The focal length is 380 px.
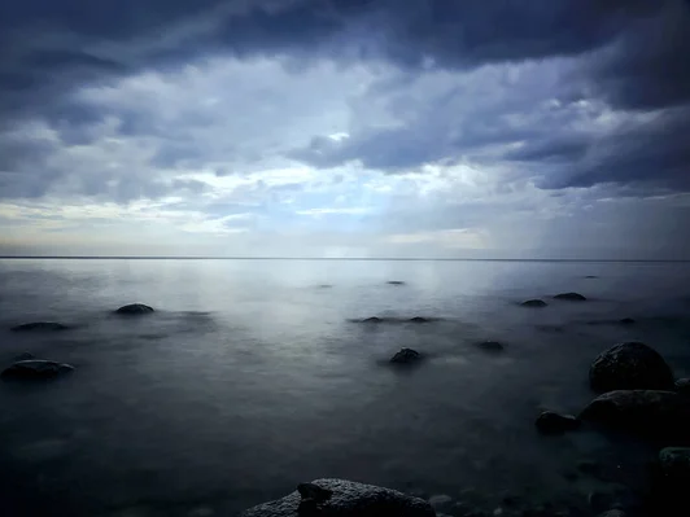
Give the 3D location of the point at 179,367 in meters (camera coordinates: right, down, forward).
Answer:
(-6.59, 4.36, 14.95)

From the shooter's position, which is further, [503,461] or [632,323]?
[632,323]

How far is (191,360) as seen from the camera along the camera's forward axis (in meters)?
16.0

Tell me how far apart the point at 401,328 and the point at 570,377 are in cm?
1102

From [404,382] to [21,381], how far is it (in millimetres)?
12534

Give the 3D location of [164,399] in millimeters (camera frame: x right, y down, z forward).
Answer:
(-5352, 4193, 11088)

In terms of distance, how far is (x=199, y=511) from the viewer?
5865 millimetres

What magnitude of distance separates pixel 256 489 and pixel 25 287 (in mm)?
59815

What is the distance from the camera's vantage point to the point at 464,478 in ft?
22.5

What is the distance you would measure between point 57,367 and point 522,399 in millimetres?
15296

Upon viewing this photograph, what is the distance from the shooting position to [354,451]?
7991 mm

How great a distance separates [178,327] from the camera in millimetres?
23850

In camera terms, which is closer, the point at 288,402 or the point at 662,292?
the point at 288,402

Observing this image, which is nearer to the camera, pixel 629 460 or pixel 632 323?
pixel 629 460

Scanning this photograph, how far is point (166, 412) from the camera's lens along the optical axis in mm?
10083

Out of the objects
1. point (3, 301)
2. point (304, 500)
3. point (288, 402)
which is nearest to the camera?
point (304, 500)

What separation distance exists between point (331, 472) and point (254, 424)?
3059 millimetres

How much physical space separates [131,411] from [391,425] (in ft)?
22.7

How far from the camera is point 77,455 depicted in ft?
24.6

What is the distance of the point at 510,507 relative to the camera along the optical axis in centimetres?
595

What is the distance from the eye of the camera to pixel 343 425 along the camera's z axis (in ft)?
31.0

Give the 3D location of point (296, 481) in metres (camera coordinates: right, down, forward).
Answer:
(-0.88, 4.04, 6.86)

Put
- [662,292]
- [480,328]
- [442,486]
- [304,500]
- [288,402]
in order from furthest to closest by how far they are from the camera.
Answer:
[662,292] > [480,328] > [288,402] > [442,486] > [304,500]
